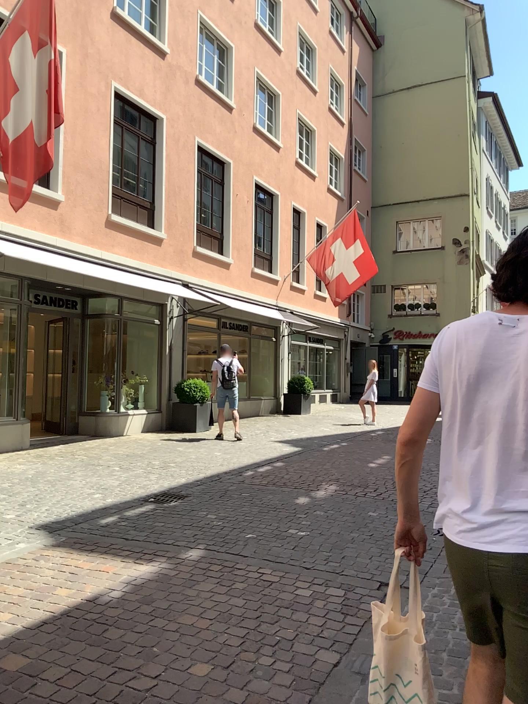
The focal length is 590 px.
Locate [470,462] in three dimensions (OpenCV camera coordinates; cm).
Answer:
(51, 28, 145)

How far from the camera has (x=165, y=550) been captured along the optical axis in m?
4.28

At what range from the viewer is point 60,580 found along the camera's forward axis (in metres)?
3.63

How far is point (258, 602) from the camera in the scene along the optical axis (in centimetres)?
342

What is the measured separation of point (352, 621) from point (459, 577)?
2023 millimetres

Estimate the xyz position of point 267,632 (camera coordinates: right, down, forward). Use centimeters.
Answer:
(1, 147, 305)

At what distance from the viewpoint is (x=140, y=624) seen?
3.08 metres

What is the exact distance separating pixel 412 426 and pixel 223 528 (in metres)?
3.61

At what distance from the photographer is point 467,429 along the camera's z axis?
1459mm

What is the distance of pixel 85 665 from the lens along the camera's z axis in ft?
8.71

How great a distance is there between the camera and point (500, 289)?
1.53 meters

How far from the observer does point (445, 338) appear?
5.02ft

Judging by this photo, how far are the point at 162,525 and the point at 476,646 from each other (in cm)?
372

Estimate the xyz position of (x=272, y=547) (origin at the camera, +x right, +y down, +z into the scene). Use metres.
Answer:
(0.05, 1.48, 4.41)

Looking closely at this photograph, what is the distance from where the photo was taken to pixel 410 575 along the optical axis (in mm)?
1726
